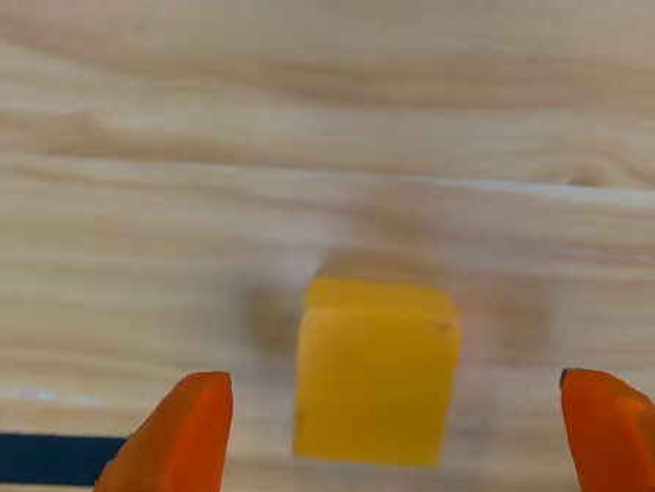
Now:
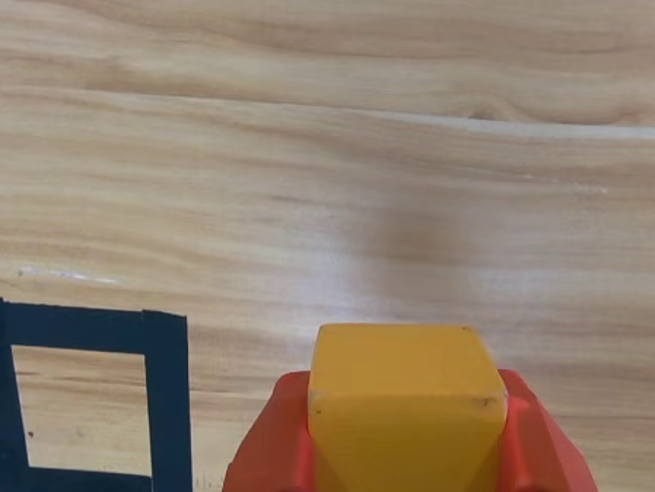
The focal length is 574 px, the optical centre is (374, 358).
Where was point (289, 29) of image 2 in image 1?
[326, 72]
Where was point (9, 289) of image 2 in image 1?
out of view
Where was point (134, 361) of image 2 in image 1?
out of view
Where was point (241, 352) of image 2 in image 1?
[263, 483]
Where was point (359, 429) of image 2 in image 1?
out of view
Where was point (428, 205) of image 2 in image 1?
[509, 295]
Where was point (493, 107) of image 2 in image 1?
[599, 170]
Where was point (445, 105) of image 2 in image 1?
[535, 169]
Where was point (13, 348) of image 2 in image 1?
out of view
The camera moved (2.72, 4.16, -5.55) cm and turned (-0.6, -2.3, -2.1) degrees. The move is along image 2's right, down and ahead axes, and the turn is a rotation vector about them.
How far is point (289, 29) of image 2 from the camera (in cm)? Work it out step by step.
In image 1: (326, 72)
Lens distortion: small
With the camera's turn undone = (326, 72) rotated by (0.6, 2.3, 2.1) degrees = (360, 64)
Parallax in x = 360 - 289 = 71 px
Pixels from centre = 360 - 374 = -14 px
Depth = (focal length · move right - pixels from centre · move ahead) / parallax = (574 · 2.72 - (-14) · (-5.55)) / 71 = (1561.28 - 77.7) / 71 = 1483.58 / 71 = 20.9 cm
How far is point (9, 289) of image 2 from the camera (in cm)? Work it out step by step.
In image 1: out of view, so can't triangulate
Depth ≈ 24.8 cm
